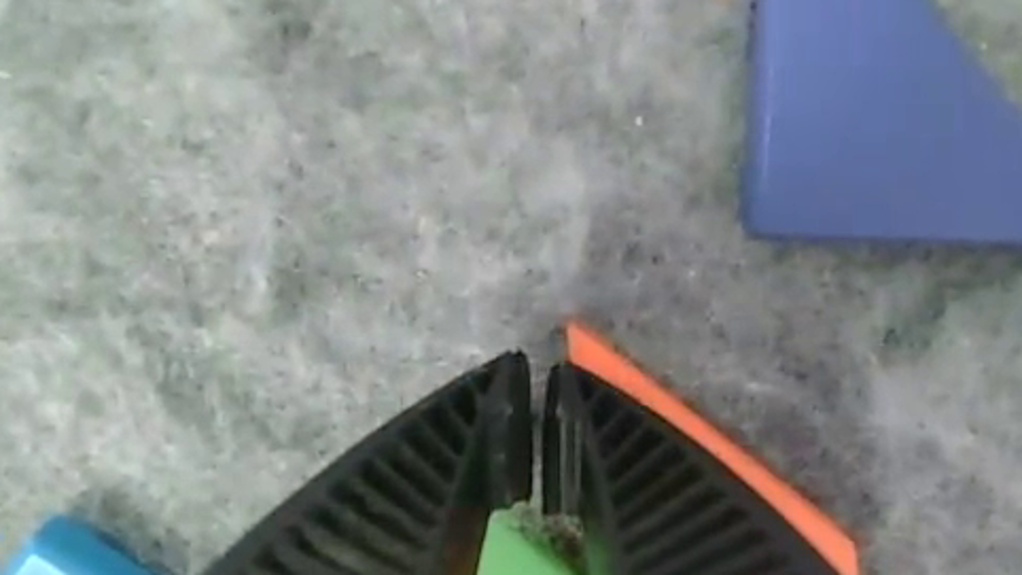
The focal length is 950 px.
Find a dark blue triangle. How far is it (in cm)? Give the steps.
Location: (885, 138)
Edge pixels: (745, 213), (953, 35)
Span in the image = sqrt((953 - 745)**2 + (213 - 35)**2) = 274 px
Physical span ~ 3.3 cm
Depth = focal length * physical span / span in the image = 950 * 3.3 / 274 = 11.4 cm
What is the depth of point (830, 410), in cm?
13.2
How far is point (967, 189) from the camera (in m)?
0.121
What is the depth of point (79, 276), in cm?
12.8
